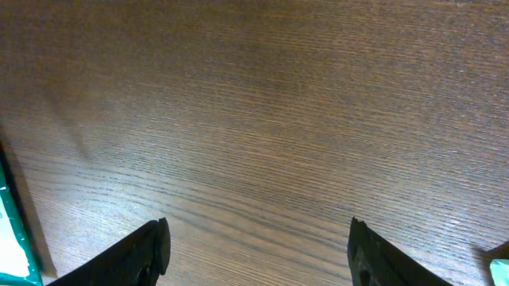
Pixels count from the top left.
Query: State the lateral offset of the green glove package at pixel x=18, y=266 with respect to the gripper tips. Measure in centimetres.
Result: Left: 22.8 centimetres
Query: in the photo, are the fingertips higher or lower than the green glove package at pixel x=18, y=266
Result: Higher
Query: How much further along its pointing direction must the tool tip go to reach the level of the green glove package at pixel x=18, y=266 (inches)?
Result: 4.1 inches
